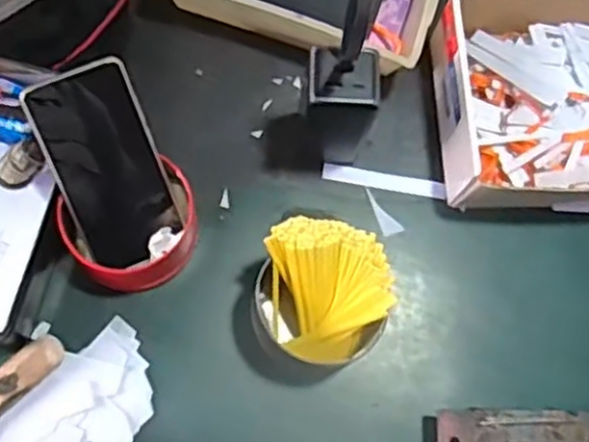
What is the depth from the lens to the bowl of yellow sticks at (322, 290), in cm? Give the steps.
Opposite edges: (330, 218), (330, 366)
True size across the view ≈ 11.4 cm
Size in the image = 366 − 218 = 148 px
Focal length ≈ 740 px
Depth = focal length × true size ÷ size in the image = 740 × 11.4 ÷ 148 = 57.0 cm
